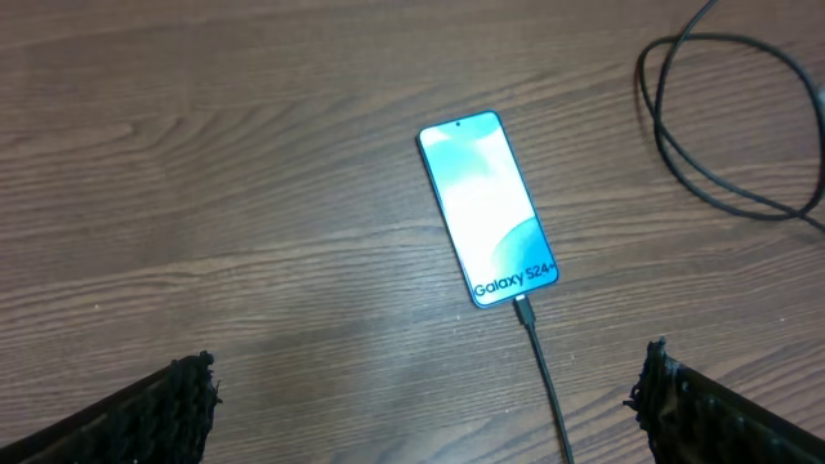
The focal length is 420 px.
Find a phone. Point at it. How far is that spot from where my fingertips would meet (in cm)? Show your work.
Where the fingertips would meet: pixel (409, 381), depth ≈ 9.5 cm
Phone: pixel (487, 210), depth ≈ 34.6 cm
Forward = object depth − fingertip depth = 34.6 − 9.5 = 25.1 cm
Right of the fingertips ≈ 6.2 cm
Down from the fingertips ≈ -5.2 cm
Distance = √(forward² + right² + down²) = √(25.1² + 6.2² + (-5.2)²) = 26.4 cm
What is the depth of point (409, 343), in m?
0.327
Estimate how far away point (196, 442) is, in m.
0.086
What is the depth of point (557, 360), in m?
0.336
